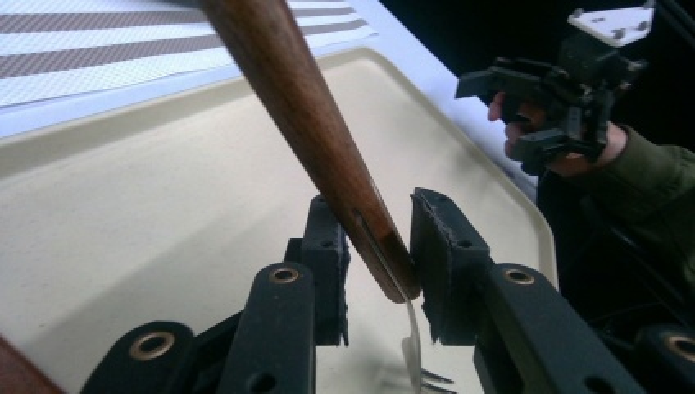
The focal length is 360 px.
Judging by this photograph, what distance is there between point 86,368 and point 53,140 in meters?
0.077

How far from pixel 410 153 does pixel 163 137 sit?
0.648 feet

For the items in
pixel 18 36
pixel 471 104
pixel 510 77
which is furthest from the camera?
pixel 471 104

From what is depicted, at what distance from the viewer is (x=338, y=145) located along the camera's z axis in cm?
7.0

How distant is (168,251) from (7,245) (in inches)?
1.75

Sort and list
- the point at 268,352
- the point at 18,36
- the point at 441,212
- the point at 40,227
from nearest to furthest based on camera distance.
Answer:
the point at 268,352 < the point at 441,212 < the point at 40,227 < the point at 18,36

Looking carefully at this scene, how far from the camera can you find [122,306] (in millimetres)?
115

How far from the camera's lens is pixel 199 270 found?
0.137 metres

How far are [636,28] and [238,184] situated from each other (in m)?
0.329

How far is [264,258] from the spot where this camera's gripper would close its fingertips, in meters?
0.066

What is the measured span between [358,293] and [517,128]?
29.8 cm

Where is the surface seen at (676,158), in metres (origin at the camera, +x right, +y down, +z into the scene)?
(0.324, -0.038, 0.348)

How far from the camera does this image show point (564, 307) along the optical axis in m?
0.059

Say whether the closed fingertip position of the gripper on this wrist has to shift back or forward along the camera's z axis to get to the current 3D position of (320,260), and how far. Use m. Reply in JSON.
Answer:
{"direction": "back", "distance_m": 0.038}

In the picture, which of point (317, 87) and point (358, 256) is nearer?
point (317, 87)

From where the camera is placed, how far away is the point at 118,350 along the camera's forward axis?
2.03 inches

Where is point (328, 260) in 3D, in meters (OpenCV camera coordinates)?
(-0.004, 0.013, 0.075)

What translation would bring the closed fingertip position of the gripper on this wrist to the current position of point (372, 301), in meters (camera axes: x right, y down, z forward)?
(0.003, 0.045, 0.067)

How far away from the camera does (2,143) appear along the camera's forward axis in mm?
110

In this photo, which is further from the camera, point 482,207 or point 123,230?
point 482,207

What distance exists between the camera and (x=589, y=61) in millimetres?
296

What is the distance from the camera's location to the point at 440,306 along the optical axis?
80 millimetres

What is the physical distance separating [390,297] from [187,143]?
0.398ft

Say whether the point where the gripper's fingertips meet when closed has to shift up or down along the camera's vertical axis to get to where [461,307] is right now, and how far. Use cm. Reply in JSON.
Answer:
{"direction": "down", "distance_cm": 1.7}

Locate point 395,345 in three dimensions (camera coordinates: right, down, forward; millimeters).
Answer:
(24, 72, 173)

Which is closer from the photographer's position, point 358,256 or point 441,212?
point 441,212

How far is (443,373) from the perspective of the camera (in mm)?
182
